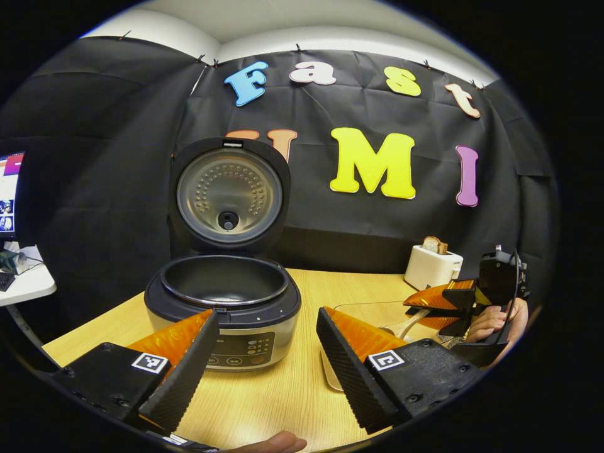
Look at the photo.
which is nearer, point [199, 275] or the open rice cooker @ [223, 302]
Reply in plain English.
Point [199, 275] and the open rice cooker @ [223, 302] differ in depth, and the closer of them is the open rice cooker @ [223, 302].
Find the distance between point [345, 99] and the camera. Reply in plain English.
From the viewpoint of this photo, point [345, 99] is 65.9 cm away.
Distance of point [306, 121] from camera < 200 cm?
Yes
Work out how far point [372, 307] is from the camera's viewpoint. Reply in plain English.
Seen from the camera, point [372, 307] lies at a depth of 45.4 cm.
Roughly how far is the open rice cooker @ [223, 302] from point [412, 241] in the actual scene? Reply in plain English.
From the open rice cooker @ [223, 302] to point [412, 241] it is 71.1 cm.
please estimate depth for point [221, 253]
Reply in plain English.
The distance from the camera to point [221, 253] is 34.0 cm.
